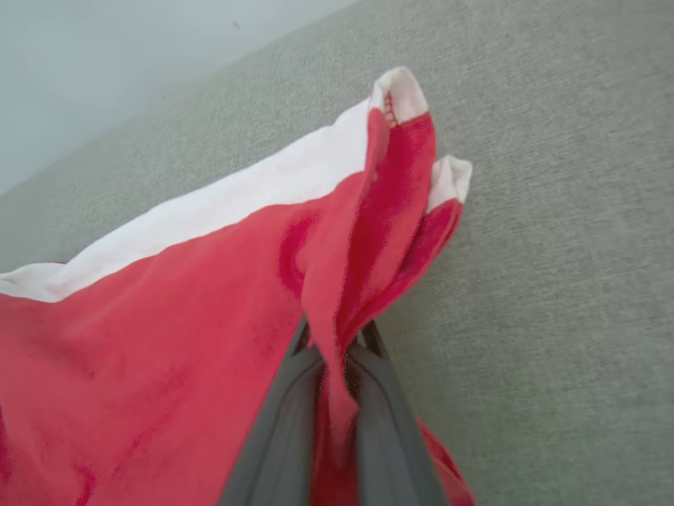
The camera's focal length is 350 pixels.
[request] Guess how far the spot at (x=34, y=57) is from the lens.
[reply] 47.9 cm
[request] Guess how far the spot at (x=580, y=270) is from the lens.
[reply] 11.9 cm
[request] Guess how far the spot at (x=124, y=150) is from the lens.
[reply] 28.8 cm
